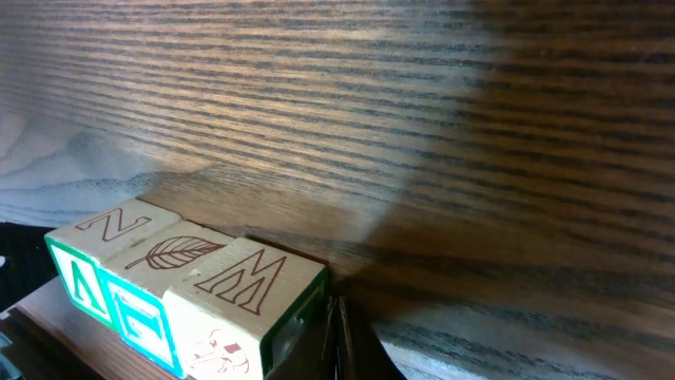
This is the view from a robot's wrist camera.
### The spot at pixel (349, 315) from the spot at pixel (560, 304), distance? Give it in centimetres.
4.3 cm

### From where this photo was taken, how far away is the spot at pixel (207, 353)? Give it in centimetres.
8.3 cm

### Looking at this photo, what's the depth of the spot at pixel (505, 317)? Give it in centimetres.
7.3 cm

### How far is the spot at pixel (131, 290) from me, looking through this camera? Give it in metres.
0.091 m

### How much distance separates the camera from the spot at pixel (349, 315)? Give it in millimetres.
78 mm

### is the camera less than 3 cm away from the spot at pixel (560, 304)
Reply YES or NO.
NO

